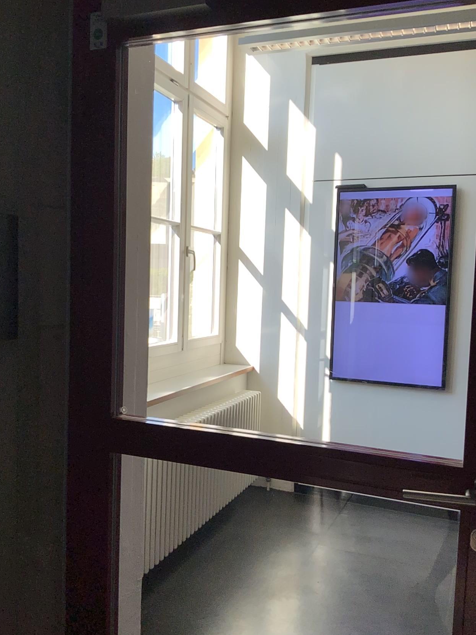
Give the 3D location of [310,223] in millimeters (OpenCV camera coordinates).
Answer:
(484, -625, 4104)

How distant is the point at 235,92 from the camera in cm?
421

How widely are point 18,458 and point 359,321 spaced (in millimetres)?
2764

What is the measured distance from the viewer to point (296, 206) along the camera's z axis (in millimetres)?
4141

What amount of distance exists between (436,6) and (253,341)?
3.16 m

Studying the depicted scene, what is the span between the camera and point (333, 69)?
13.1 ft

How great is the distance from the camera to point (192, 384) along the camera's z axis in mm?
3777

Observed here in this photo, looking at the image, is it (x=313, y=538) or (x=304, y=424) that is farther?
(x=304, y=424)

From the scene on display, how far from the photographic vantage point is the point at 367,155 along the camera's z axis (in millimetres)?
3946

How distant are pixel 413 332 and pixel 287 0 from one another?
2.79 meters

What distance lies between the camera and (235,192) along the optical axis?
4288 mm

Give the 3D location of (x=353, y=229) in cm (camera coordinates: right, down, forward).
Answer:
(75, -57, 398)

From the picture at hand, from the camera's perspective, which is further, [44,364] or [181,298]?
[181,298]

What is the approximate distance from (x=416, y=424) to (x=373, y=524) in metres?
0.68

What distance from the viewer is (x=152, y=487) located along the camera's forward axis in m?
2.76

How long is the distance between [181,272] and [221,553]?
179 cm

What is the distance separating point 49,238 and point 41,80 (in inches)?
15.2

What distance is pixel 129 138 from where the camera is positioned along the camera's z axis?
206cm

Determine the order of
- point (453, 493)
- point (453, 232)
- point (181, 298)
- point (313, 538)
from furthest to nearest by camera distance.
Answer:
point (181, 298), point (453, 232), point (313, 538), point (453, 493)

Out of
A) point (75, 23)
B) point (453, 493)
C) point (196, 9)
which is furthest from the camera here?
point (75, 23)

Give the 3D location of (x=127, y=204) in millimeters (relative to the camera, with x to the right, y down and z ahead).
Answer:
(-363, -371, 2008)

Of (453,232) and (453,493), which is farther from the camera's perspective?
(453,232)

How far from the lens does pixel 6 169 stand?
161cm
